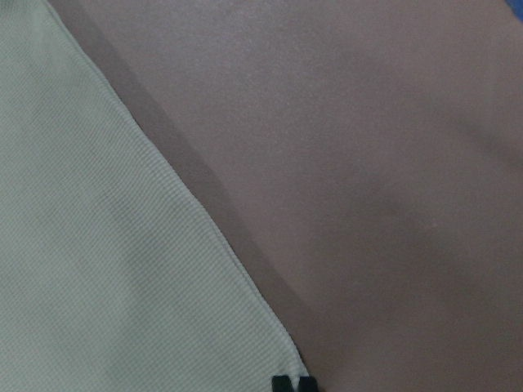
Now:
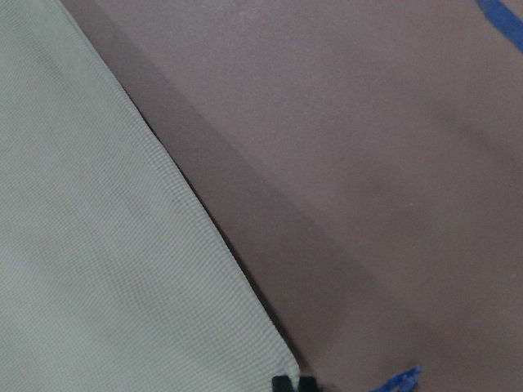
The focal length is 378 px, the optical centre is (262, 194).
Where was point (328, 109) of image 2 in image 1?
[337, 116]
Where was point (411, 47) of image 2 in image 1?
[429, 49]
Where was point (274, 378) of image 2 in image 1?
moved
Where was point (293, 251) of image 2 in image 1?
[298, 279]
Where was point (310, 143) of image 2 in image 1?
[316, 155]
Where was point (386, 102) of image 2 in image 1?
[402, 109]
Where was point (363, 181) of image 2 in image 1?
[377, 198]
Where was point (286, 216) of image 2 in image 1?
[289, 237]
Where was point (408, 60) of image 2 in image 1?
[426, 63]
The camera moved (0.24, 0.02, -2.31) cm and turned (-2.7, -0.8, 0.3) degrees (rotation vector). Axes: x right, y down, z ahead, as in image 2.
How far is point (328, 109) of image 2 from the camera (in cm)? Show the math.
Same point in image 1: (337, 116)
Lens distortion: small
Corrected for the turn = (337, 116) rotated by (2.7, 0.8, -0.3) degrees = (343, 97)
Disparity in x = 343 − 328 = 15 px
Pixels from centre = 343 − 262 = 81 px
Depth = (focal length × move right − pixels from centre × move ahead) ÷ disparity = (378 × 0.24 − 81 × (-2.31)) ÷ 15 = (90.72 − (-187.11)) ÷ 15 = 277.83 ÷ 15 = 18.5 cm
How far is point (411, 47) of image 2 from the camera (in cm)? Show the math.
Same point in image 1: (429, 49)
Lens distortion: small
Corrected for the turn = (429, 49) rotated by (2.7, 0.8, -0.3) degrees = (438, 26)
Disparity in x = 438 − 411 = 27 px
Pixels from centre = 438 − 262 = 176 px
Depth = (focal length × move right − pixels from centre × move ahead) ÷ disparity = (378 × 0.24 − 176 × (-2.31)) ÷ 27 = (90.72 − (-406.56)) ÷ 27 = 497.28 ÷ 27 = 18.4 cm
